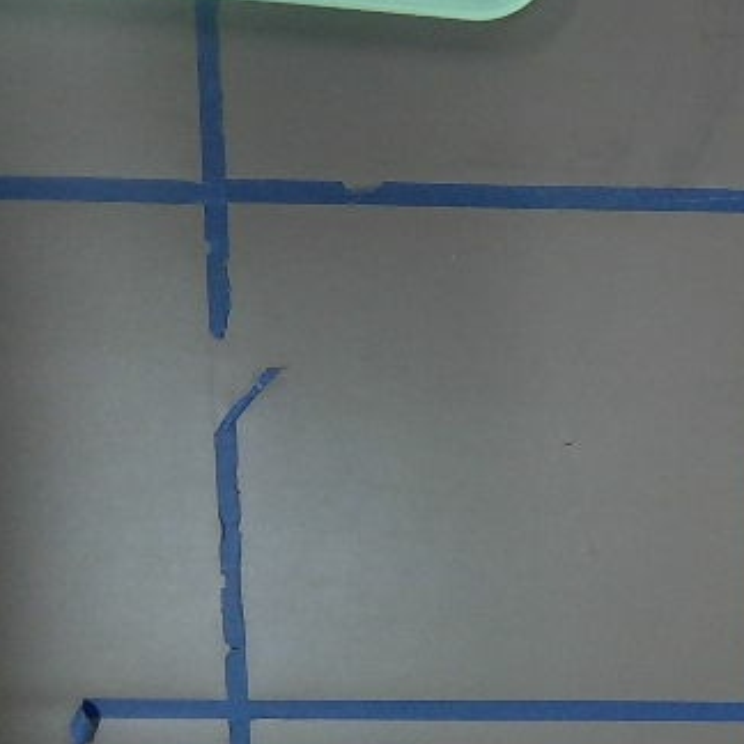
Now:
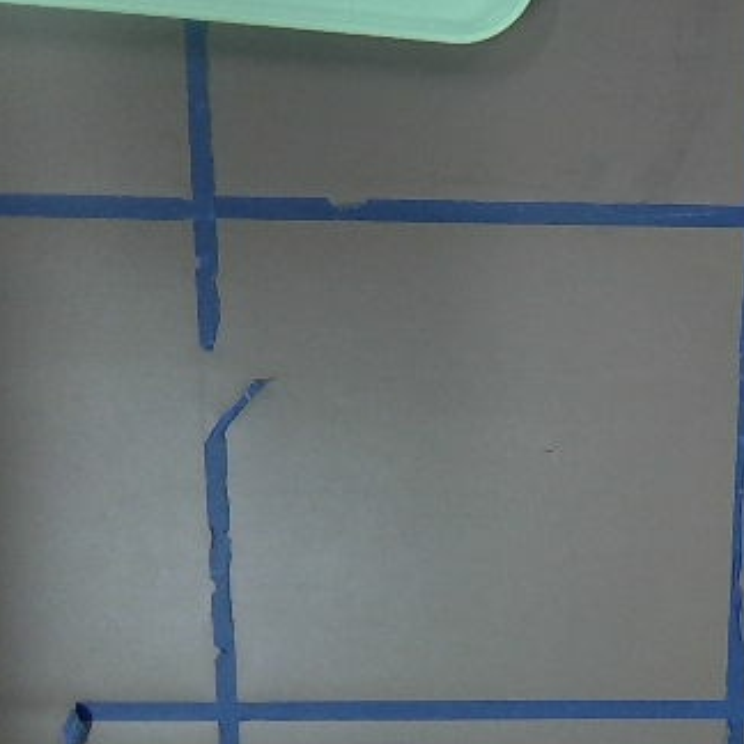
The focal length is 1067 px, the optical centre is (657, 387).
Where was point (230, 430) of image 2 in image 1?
[242, 420]
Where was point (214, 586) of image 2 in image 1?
[225, 581]
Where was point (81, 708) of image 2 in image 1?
[88, 705]
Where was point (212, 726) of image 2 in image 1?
[222, 725]
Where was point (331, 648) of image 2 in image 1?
[344, 645]
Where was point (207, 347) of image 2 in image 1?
[218, 335]
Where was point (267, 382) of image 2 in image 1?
[279, 371]
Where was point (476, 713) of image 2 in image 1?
[492, 713]
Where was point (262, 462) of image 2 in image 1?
[274, 454]
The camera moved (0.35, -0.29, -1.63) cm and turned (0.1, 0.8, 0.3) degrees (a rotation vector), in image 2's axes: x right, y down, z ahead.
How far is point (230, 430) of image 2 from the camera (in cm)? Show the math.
Same point in image 1: (242, 420)
Lens distortion: small
With the camera's turn undone = (242, 420) rotated by (-0.1, -0.8, -0.3) degrees = (225, 424)
Parallax in y = 424 − 430 = -6 px, too small to triangulate
Estimated depth ≈ 48.5 cm
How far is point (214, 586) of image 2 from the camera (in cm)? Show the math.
Same point in image 1: (225, 581)
Lens distortion: small
With the camera's turn undone = (225, 581) rotated by (-0.1, -0.8, -0.3) degrees = (208, 586)
Parallax in x = 208 − 214 = -6 px, too small to triangulate
Estimated depth ≈ 49.6 cm
